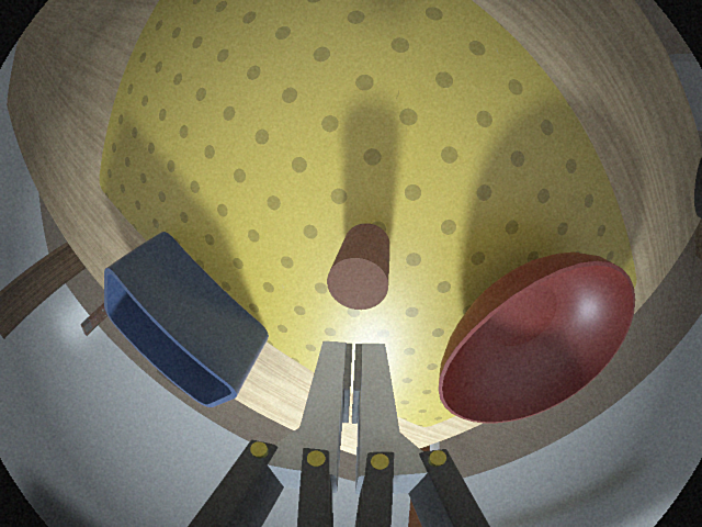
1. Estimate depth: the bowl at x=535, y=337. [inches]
Approx. 8.0 in.
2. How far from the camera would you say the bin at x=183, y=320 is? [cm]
Approx. 18.5 cm.
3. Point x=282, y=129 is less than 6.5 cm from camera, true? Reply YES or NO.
NO.
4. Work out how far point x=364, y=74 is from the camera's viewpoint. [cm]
Approx. 13.0 cm.
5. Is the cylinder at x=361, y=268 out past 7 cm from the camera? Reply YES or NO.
YES.
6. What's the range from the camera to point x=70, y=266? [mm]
Approx. 1131 mm.
